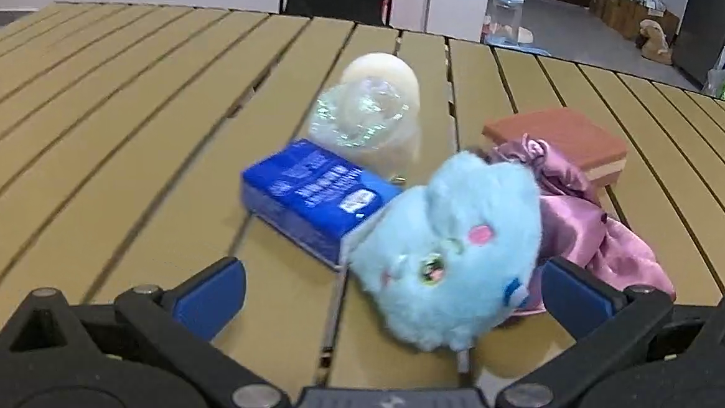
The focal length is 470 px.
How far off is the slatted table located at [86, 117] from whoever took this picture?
31.4 cm
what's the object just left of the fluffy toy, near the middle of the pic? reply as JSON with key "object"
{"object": "blue packet with white printing"}
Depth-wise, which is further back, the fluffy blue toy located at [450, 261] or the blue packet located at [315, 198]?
the blue packet
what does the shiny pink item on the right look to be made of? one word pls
Fabric
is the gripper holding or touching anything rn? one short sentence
The gripper looks open and doesn't seem to be holding anything, though a fluffy toy is between its fingers.
